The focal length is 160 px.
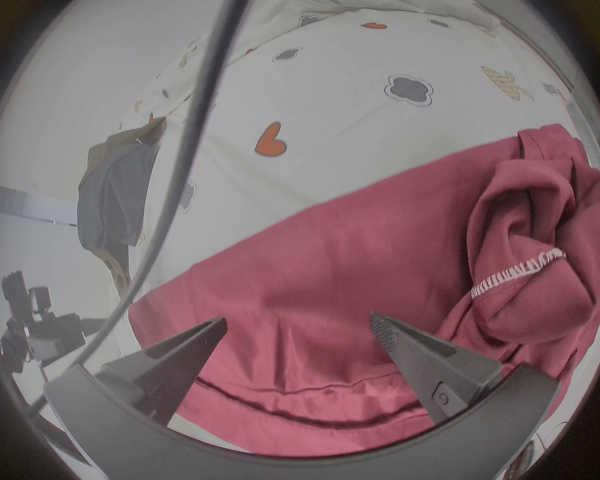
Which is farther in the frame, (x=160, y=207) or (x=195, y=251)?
(x=160, y=207)

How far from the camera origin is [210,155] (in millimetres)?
178

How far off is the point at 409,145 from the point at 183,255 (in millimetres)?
257

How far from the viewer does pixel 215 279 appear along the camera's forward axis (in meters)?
0.124

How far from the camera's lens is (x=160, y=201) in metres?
0.221

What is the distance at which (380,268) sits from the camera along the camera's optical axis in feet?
0.267

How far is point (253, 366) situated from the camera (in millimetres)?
107

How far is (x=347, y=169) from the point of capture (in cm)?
11.0

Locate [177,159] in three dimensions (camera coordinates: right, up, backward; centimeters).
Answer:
(-20.5, 13.5, -21.5)

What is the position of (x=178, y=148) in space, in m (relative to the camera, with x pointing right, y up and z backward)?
(-0.213, 0.160, -0.220)

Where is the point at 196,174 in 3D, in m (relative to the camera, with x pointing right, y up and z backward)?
(-0.138, 0.087, -0.185)

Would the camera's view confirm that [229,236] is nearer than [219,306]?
No

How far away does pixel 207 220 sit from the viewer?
16.3 centimetres

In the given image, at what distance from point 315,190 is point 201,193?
0.144 m

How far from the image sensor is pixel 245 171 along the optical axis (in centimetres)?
14.9

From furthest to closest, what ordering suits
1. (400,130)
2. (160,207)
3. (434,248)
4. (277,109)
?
1. (160,207)
2. (277,109)
3. (400,130)
4. (434,248)

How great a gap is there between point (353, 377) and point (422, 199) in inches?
4.78

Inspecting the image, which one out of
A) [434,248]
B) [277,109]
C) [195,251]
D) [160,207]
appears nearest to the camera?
[434,248]

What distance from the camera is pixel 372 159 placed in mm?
104

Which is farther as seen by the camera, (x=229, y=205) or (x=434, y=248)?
(x=229, y=205)

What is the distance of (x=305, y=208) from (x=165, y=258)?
0.223 meters

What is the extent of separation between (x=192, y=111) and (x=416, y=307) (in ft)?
1.422

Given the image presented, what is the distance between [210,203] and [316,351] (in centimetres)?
17.3
